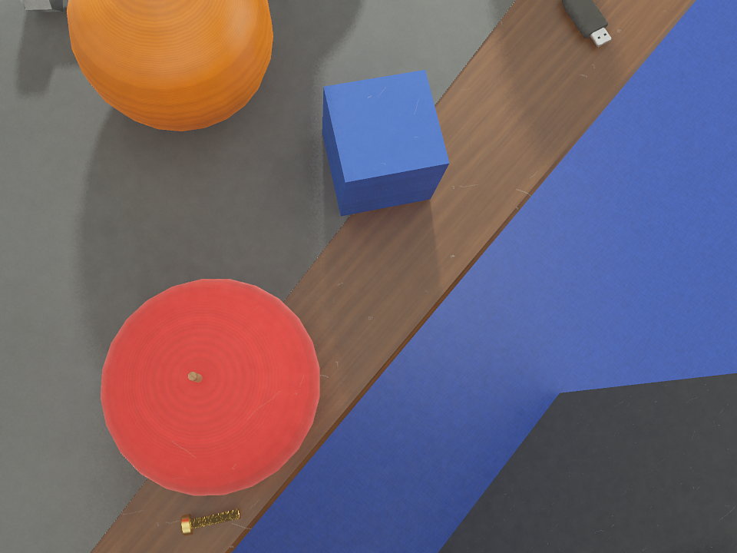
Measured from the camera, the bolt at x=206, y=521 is 25.6 centimetres away.
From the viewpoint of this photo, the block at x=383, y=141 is 25.4 centimetres away.
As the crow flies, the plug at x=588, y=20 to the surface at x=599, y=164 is 101.6 centimetres.
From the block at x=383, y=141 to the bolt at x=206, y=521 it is 15.9 centimetres.
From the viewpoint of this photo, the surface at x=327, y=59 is 30.6 centimetres away.
